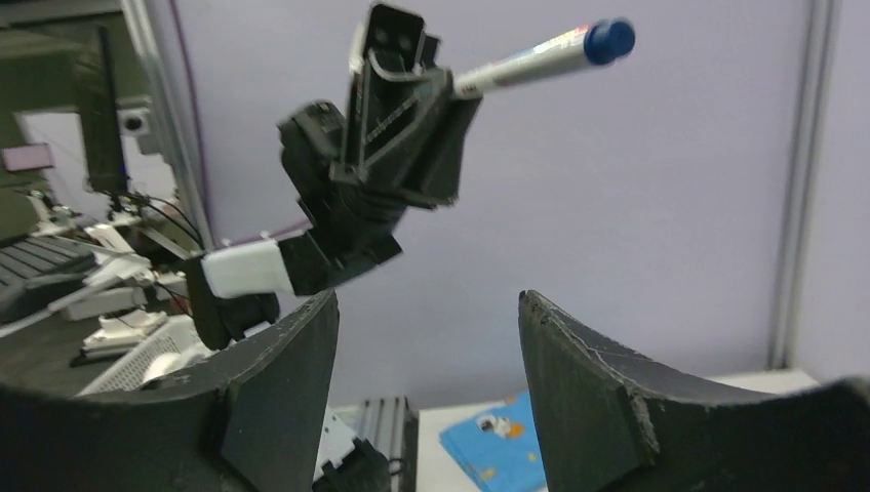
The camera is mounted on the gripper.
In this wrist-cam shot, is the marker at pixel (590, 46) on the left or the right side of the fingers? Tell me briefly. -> With the gripper as reference, the marker at pixel (590, 46) sits to the right.
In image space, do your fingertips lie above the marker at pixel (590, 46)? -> No.
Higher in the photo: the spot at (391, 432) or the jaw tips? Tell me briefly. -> The jaw tips are higher in the photo.
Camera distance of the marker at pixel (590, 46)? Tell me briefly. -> The camera is separated from the marker at pixel (590, 46) by 4.1 inches.
